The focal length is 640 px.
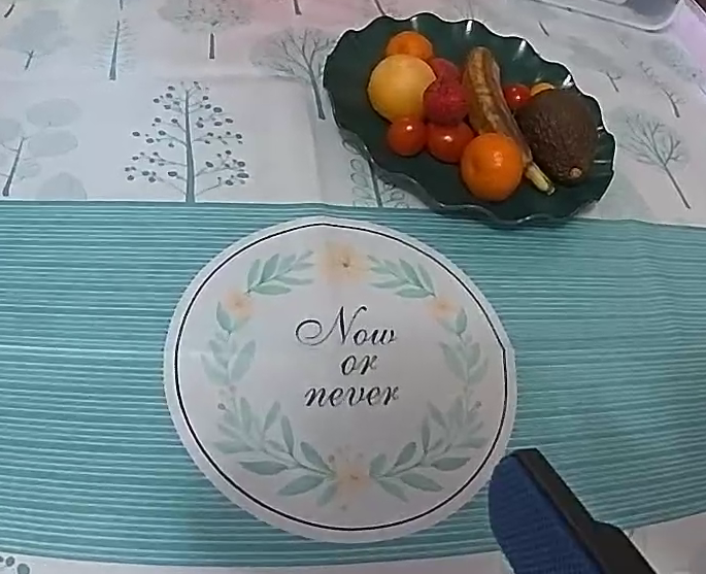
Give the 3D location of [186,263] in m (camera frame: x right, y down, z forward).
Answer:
(-0.101, -0.014, 0.374)

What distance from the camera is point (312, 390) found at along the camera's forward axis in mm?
343

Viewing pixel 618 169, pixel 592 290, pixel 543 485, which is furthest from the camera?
pixel 618 169

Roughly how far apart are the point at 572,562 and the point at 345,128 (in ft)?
1.237

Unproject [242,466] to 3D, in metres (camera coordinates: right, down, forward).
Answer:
(-0.054, 0.092, 0.311)

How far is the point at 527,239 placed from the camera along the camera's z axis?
1.442 ft

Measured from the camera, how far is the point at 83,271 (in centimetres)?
35.6

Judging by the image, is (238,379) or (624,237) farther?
(624,237)

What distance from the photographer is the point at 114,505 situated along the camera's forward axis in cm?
28.4

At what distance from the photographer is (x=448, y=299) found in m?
0.396

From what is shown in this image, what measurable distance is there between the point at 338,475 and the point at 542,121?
0.290 metres

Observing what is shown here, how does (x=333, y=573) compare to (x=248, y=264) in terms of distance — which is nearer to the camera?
(x=333, y=573)

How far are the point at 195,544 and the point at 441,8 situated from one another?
1.797 feet

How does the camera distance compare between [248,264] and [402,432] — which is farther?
[248,264]

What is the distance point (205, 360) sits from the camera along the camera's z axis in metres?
0.341

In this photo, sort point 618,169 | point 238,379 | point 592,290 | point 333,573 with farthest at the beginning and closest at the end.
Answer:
point 618,169
point 592,290
point 238,379
point 333,573

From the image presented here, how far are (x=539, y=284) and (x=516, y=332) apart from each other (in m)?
0.045

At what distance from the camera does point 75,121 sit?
42.7 centimetres

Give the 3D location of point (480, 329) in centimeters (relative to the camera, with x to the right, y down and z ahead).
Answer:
(8.0, 2.6, 38.8)

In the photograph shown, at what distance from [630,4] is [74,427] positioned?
2.418 feet

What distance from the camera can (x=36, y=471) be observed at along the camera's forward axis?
0.284 metres

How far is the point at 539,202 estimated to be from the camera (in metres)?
0.443

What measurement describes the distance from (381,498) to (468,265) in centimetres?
16.8
